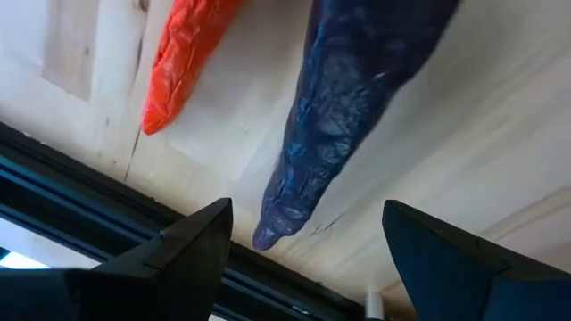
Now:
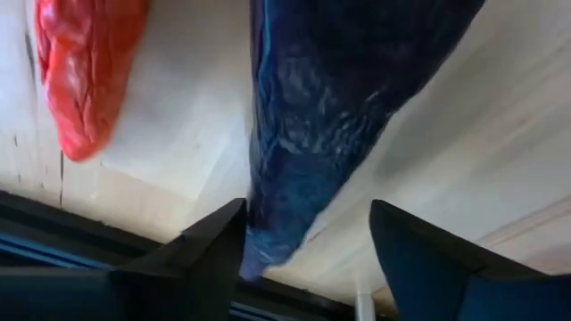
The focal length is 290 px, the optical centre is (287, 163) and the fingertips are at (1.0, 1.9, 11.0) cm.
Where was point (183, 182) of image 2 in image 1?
[228, 163]
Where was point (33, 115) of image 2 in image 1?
[127, 100]
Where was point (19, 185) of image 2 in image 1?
[97, 161]
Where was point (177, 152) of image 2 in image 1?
[228, 136]
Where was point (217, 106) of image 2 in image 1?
[264, 99]
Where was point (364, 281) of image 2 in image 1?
[374, 278]
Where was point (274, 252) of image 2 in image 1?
[290, 221]
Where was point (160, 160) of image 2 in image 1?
[213, 142]
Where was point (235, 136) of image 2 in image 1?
[275, 125]
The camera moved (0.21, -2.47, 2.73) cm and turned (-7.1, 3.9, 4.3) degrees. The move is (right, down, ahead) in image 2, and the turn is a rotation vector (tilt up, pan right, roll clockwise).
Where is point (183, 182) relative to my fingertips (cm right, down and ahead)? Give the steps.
Match in image 1: (228, 163)
Lens distortion: small
With the camera's turn undone = (228, 163) rotated by (7.1, -3.9, -4.3) degrees = (205, 132)
Parallax in y = 132 - 182 = -50 px
Pixels from centre = 132 - 163 = -31 px
Depth = (focal length * move down - pixels from centre * move ahead) / parallax = (290 * (-2.47) - (-31) * 2.73) / (-50) = (-716.3 - (-84.63)) / (-50) = -631.67 / (-50) = 12.6 cm
Right of the camera = (x - centre x) * depth / focal length = (183 - 287) * 12.6 / 290 = -4.5 cm
Down from the camera = (y - centre y) * depth / focal length = (182 - 163) * 12.6 / 290 = 0.8 cm
From the fingertips = (right, down, depth) - fingertips = (-4.5, 0.8, 12.6) - (1.0, 1.9, 11.0) = (-5.5, -1.1, 1.6) cm
Would the fingertips close on that exact spot? no
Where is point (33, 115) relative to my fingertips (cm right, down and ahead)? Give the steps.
Match in image 1: (127, 100)
Lens distortion: small
With the camera's turn undone = (127, 100) rotated by (7.1, -3.9, -4.3) degrees = (88, 72)
Parallax in x = 88 - 33 = 55 px
Pixels from centre = 88 - 287 = -199 px
Depth = (focal length * move right - pixels from centre * move ahead) / parallax = (290 * 0.21 - (-199) * 2.73) / 55 = (60.9 - (-543.27)) / 55 = 604.17 / 55 = 11.0 cm
Right of the camera ≈ -9.8 cm
Down from the camera ≈ -1.8 cm
From the fingertips = (right, down, depth) - fingertips = (-9.8, -1.8, 11.0) - (1.0, 1.9, 11.0) = (-10.8, -3.7, 0.0) cm
Would the fingertips close on that exact spot? no
